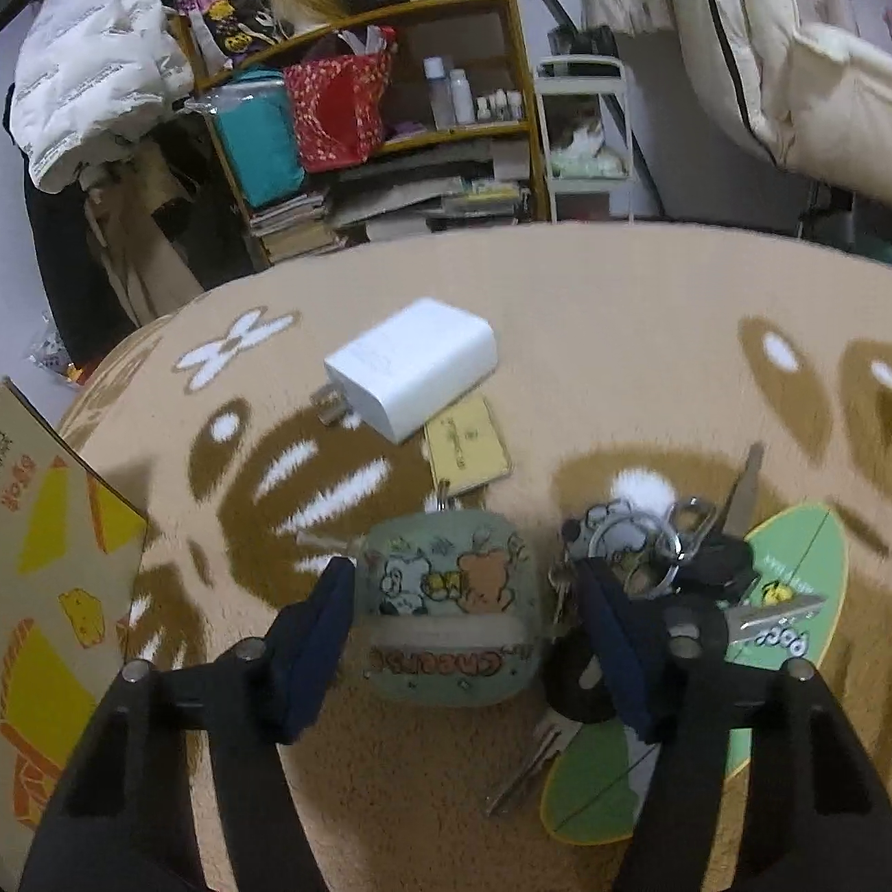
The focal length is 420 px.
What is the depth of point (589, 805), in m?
0.083
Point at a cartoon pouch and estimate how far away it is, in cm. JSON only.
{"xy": [452, 611], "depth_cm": 10.4}
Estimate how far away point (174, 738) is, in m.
0.053
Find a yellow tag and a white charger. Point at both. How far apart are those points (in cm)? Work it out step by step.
Yellow tag: pixel (469, 443), depth ≈ 16.9 cm
White charger: pixel (414, 368), depth ≈ 16.7 cm
Gap across the image ≈ 3.8 cm
Depth gap = 16.9 - 16.7 = 0.2 cm
Straight-line distance = sqrt(gap across the image^2 + depth gap^2) = sqrt(3.8^2 + 0.2^2) = 3.8 cm
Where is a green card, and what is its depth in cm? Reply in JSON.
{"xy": [783, 591], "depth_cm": 10.6}
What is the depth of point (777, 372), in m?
0.166
